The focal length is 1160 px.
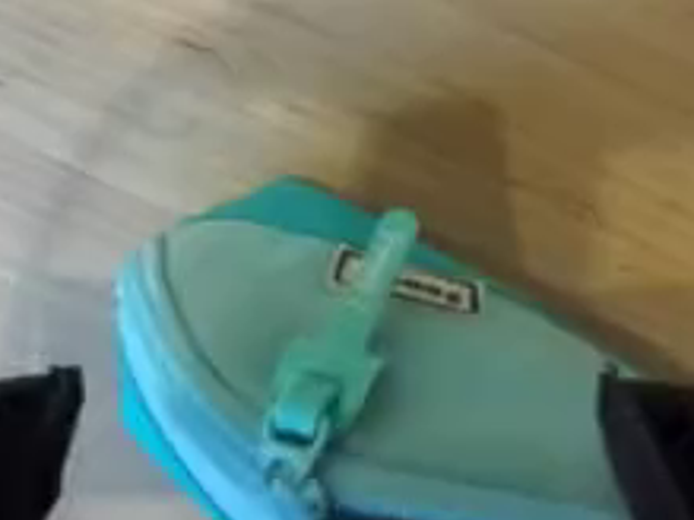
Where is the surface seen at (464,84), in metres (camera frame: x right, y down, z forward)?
(0.029, -0.044, 0.291)

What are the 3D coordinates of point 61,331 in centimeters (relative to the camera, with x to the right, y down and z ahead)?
(-7.3, 1.8, 29.6)

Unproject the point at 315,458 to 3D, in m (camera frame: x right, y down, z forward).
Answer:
(-0.006, 0.037, 0.216)

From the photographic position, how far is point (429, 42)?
29.0 centimetres

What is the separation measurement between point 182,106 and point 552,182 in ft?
0.311

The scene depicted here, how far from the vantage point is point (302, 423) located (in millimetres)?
217

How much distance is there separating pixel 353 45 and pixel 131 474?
12.3 centimetres

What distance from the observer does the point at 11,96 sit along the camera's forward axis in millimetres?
291

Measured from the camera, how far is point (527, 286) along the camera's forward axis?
0.295 meters

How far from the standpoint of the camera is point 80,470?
29.8cm

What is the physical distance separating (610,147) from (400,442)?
11.0 centimetres

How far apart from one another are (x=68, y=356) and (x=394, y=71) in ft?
0.362

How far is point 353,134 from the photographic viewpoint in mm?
292

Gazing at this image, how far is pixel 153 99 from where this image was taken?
29.1cm

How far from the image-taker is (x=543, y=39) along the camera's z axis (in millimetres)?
290

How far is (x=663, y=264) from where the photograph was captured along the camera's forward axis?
0.967 ft
